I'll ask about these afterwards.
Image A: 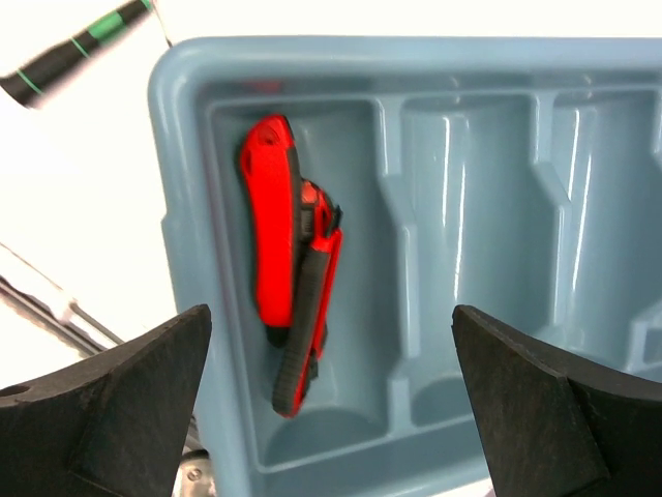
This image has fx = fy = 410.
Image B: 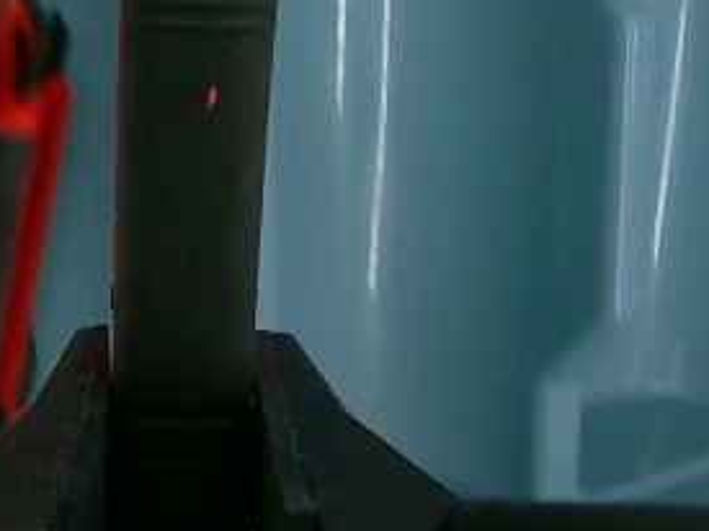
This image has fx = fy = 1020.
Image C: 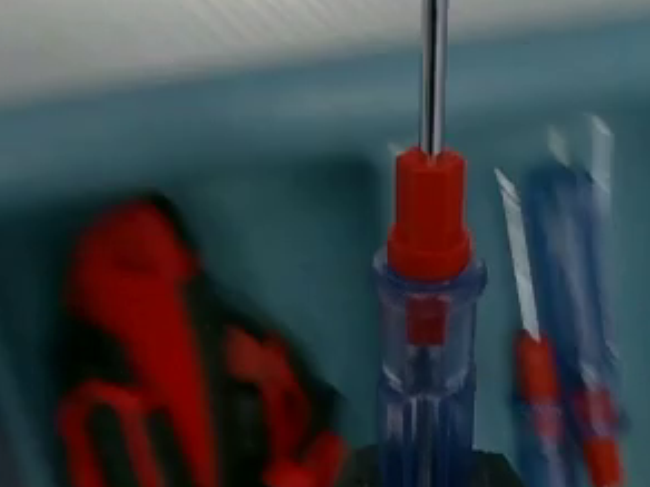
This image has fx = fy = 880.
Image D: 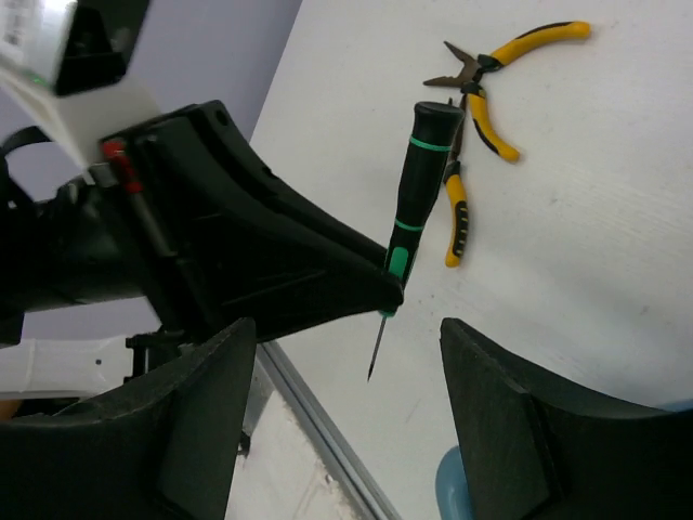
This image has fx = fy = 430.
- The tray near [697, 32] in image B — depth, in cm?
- 37.7 cm
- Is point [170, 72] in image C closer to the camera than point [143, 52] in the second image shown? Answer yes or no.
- no
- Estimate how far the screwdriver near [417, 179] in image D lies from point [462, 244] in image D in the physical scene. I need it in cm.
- 21.3 cm
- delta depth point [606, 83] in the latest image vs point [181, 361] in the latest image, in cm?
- 20.2 cm
